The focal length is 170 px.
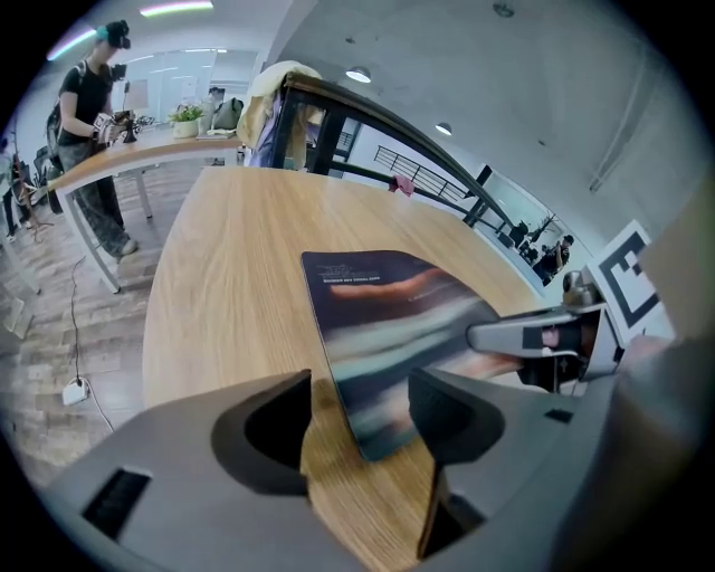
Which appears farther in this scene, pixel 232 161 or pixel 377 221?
pixel 232 161

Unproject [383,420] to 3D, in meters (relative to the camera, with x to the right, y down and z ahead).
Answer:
(0.018, 0.090, 0.095)

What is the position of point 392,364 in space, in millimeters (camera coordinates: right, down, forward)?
(28, 62, 126)

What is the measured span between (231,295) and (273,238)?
0.09 metres

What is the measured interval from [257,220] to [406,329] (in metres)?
0.22

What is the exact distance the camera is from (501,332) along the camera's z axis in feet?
0.36

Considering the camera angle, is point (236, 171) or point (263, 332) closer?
point (263, 332)

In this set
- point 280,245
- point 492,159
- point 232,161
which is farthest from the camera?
point 492,159

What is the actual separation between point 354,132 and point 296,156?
762.5 centimetres

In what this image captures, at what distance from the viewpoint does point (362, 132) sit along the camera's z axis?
5489 mm

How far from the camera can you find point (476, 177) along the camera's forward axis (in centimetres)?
417.5

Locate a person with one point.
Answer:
(94, 135)

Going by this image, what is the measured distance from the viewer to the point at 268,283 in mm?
142

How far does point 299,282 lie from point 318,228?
0.11m

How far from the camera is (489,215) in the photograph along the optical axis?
4.41 meters

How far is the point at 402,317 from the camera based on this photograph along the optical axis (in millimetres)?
159

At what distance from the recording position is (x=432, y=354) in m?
0.14

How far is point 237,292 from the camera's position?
124 mm
